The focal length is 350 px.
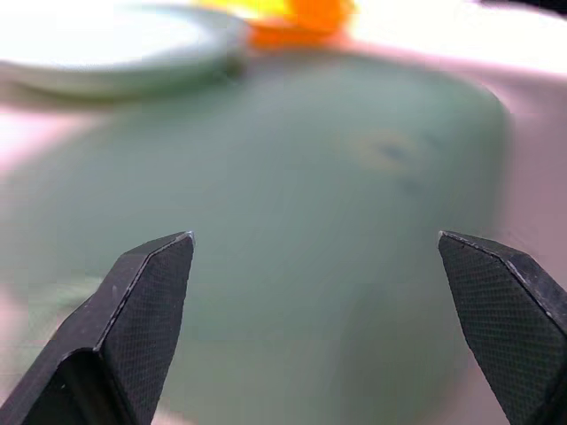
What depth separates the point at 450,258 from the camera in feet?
0.309

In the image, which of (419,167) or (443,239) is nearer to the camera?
(443,239)

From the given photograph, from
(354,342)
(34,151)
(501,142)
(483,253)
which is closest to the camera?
(483,253)

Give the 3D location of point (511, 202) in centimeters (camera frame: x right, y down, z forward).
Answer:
(11.0, -0.6, 16.7)

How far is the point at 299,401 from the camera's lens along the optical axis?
0.296 feet

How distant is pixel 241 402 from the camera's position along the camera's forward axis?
0.282 feet

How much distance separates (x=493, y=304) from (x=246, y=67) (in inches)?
10.24

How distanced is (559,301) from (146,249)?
0.274ft

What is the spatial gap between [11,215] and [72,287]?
0.054 meters

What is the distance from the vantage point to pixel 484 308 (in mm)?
79

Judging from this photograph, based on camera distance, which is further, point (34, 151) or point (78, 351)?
point (34, 151)

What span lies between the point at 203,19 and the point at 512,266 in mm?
343

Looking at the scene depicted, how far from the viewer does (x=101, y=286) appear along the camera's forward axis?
68mm

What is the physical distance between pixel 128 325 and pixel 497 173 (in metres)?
0.193

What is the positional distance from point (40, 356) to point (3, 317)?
68 millimetres

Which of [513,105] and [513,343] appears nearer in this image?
[513,343]

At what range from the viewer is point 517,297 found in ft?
0.222

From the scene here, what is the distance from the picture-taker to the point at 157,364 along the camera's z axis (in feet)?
0.235

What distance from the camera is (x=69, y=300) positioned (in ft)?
0.358

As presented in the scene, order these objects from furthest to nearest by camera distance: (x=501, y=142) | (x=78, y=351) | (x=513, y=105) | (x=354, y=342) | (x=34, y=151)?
(x=513, y=105) → (x=501, y=142) → (x=34, y=151) → (x=354, y=342) → (x=78, y=351)

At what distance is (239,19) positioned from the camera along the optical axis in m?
0.296

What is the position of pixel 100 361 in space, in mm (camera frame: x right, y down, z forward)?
(-30, 24, 56)

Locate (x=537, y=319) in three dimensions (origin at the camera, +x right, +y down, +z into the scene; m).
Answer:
(0.046, 0.019, 0.063)
